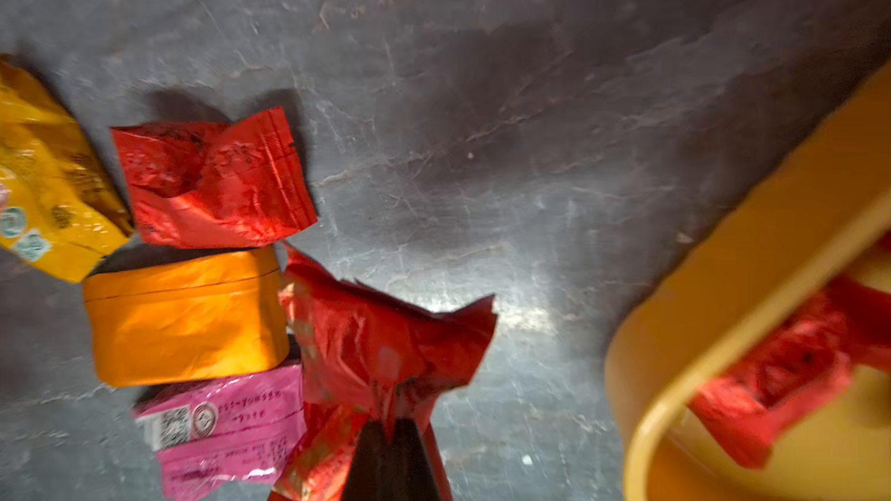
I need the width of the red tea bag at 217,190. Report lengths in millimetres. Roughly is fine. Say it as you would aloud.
Seventy-four millimetres
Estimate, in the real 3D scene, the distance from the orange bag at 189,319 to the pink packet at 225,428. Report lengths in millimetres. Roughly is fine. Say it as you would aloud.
Fifty-two millimetres
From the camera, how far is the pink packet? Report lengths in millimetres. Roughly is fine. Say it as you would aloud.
One hundred ninety-four millimetres
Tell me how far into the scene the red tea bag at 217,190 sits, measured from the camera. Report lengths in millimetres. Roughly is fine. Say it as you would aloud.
One hundred seventy-two millimetres
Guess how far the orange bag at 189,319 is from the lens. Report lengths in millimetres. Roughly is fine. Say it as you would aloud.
One hundred ninety-four millimetres
